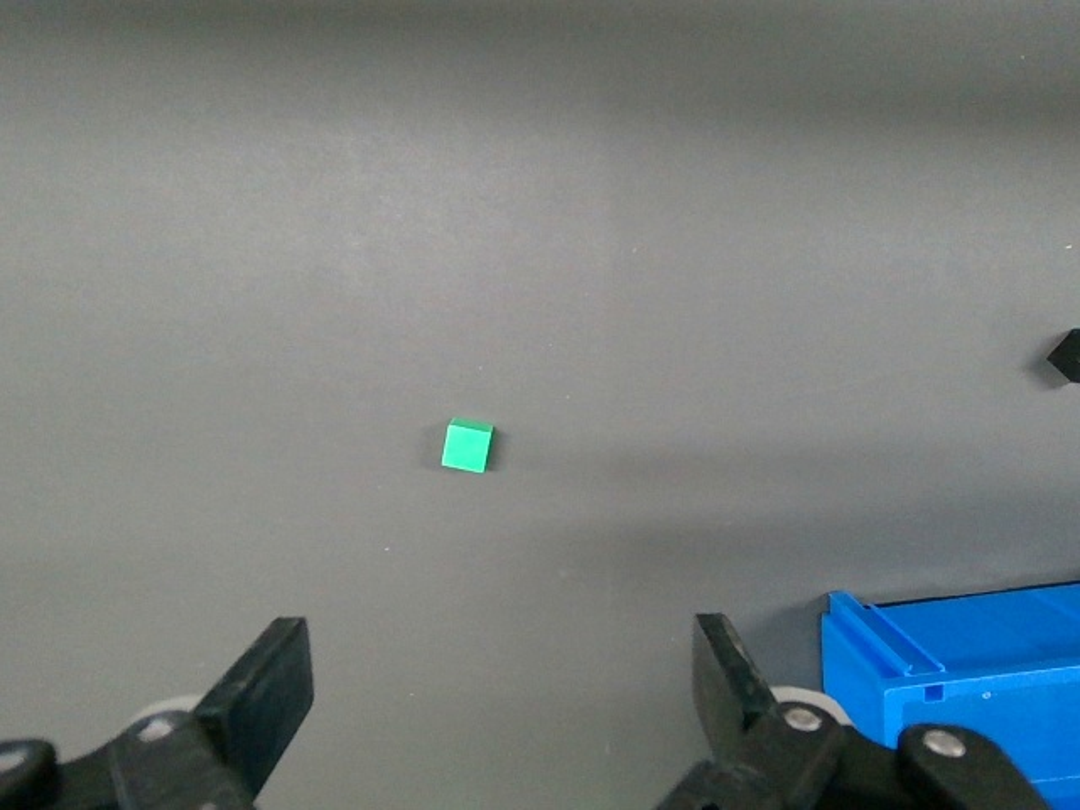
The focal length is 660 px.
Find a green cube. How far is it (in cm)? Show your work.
Pixel: (468, 448)
Endpoints: (463, 469), (471, 421)
Size in the image = √((471 − 463)² + (469 − 421)²) = 49 px
Real size ≈ 4.2 cm
Distance = focal length × real size / size in the image = 660 × 4.2 / 49 = 56.6 cm
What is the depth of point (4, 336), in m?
0.557
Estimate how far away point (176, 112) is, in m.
0.533
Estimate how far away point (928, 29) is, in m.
0.537
